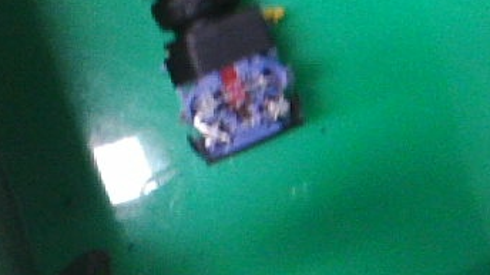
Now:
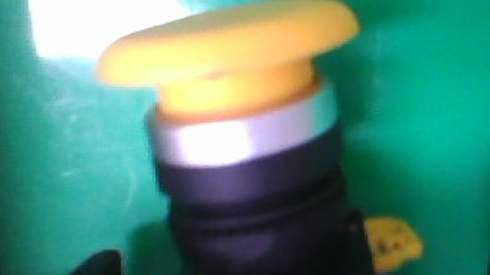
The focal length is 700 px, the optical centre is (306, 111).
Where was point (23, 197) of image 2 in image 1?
[69, 48]
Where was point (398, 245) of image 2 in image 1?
[273, 18]
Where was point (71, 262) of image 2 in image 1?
[102, 79]
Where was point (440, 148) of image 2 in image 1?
out of view
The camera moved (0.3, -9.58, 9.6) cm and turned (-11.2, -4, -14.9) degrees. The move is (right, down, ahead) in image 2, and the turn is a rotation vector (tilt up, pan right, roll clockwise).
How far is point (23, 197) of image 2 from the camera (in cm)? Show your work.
In image 1: (69, 48)
Lens distortion: small
With the camera's turn undone = (69, 48) rotated by (11.2, 4, 14.9) degrees = (155, -145)
Shift in y = -145 - 197 = -342 px
Pixels from centre = -145 - 111 = -256 px
Depth = (focal length × move down - pixels from centre × move ahead) / shift = (700 × (-9.58) - (-256) × 9.6) / (-342) = (-6706 - (-2457.6)) / (-342) = -4248.4 / (-342) = 12.4 cm
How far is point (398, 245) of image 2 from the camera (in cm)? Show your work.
In image 1: (273, 18)
Lens distortion: small
With the camera's turn undone = (273, 18) rotated by (11.2, 4, 14.9) degrees = (366, -125)
Shift in y = -125 - 245 = -370 px
Pixels from centre = -125 - 111 = -236 px
Depth = (focal length × move down - pixels from centre × move ahead) / shift = (700 × (-9.58) - (-236) × 9.6) / (-370) = (-6706 - (-2265.6)) / (-370) = -4440.4 / (-370) = 12.0 cm
